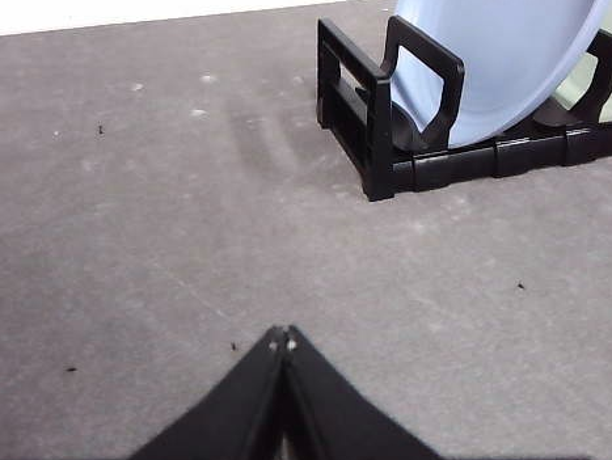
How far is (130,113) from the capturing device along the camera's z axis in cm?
47.7

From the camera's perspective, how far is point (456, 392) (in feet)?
0.821

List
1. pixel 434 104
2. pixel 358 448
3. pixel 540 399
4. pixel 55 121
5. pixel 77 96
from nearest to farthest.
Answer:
pixel 358 448 → pixel 540 399 → pixel 434 104 → pixel 55 121 → pixel 77 96

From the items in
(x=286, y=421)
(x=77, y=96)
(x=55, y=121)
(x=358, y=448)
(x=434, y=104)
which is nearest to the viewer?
(x=358, y=448)

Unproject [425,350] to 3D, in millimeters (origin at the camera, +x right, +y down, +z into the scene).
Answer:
(53, 54, 269)

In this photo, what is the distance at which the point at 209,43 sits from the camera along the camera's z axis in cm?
60.8

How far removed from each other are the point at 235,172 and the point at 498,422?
0.232 meters

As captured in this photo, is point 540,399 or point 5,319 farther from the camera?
point 5,319

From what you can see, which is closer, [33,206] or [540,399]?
[540,399]

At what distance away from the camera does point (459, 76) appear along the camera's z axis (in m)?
0.346

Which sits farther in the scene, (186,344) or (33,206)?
(33,206)

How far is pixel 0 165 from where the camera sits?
40.8 cm

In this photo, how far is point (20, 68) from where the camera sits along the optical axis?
0.560 metres

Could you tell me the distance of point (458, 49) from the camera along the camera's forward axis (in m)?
0.415

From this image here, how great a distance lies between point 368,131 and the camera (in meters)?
0.354

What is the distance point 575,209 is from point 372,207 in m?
0.117

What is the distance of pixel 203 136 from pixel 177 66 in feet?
0.499

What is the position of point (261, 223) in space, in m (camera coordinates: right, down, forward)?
(-0.026, -0.004, 0.349)

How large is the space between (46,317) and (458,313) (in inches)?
7.84

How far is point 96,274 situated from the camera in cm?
31.3

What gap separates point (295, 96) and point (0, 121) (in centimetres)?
23.8

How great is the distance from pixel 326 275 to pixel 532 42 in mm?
187

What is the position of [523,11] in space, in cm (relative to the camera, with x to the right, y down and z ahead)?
(13.2, -13.3, 36.8)
